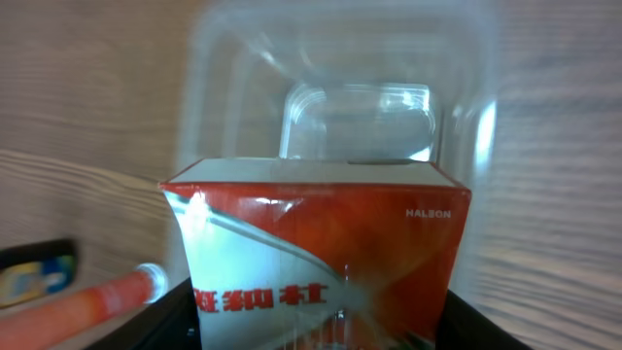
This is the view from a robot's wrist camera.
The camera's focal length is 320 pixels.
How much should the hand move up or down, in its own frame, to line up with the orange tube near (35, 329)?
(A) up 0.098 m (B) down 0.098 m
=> B
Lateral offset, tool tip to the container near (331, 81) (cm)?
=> right 1.7 cm
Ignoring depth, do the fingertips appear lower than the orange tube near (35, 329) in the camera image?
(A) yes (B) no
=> B
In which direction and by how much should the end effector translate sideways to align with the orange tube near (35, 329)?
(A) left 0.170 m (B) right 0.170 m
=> A
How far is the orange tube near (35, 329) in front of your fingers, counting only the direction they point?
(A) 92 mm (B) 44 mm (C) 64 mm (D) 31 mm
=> C
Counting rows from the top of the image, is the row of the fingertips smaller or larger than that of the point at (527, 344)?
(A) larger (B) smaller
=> B
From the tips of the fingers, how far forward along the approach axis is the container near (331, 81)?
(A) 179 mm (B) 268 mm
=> A
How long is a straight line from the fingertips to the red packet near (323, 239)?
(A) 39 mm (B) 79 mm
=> A
